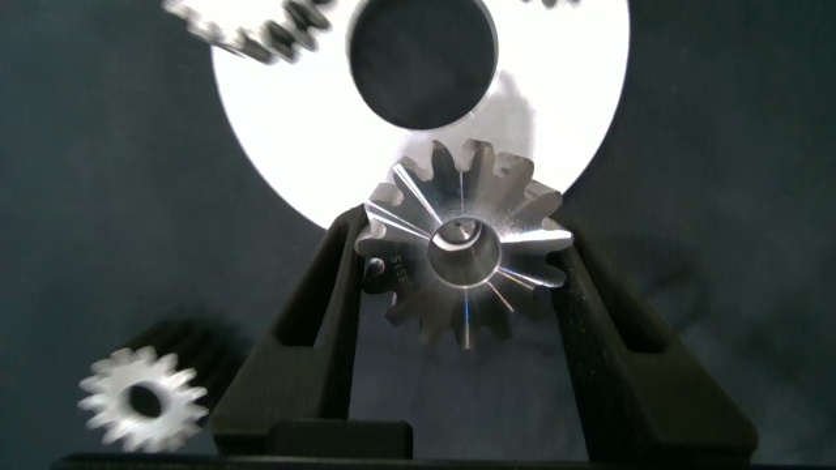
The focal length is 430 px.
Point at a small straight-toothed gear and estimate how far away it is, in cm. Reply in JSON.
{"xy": [422, 248], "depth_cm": 9.8}
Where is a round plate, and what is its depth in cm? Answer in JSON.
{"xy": [323, 149], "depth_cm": 14.8}
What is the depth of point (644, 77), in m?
0.149
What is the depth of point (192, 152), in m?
0.152
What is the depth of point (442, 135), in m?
0.150
